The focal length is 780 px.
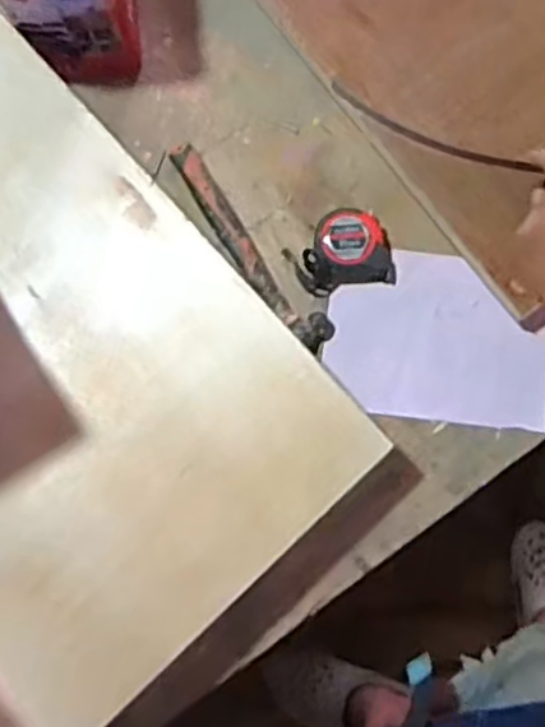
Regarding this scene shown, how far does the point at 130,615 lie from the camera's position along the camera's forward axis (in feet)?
2.09

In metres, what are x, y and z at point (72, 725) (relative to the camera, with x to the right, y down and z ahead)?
(-0.144, 0.260, 0.629)

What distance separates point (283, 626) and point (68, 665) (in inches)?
6.99

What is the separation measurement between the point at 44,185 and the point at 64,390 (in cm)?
18.6

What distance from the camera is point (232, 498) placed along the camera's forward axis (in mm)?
641

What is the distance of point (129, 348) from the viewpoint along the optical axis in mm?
670

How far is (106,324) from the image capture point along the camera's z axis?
67.4 cm

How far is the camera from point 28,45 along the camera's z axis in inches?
28.49

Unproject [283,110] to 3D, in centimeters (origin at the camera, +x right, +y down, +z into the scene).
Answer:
(1.2, -26.5, 79.1)

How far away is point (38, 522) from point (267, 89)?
466 millimetres

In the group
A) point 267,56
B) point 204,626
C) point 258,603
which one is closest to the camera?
point 204,626

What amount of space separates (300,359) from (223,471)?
4.26 inches

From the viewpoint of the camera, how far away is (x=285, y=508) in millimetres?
633

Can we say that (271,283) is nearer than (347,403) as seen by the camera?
No

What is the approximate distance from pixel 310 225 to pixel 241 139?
11.8 cm

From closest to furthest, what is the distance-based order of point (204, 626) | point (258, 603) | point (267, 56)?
point (204, 626), point (258, 603), point (267, 56)

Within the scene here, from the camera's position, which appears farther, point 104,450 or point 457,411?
point 457,411

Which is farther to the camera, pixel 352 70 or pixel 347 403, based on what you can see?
pixel 352 70

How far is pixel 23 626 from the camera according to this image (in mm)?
643

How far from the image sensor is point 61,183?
69.8 centimetres

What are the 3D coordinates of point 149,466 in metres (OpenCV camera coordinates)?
(-0.096, 0.079, 0.652)

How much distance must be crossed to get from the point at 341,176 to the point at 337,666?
0.99 metres

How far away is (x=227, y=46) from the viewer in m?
0.81
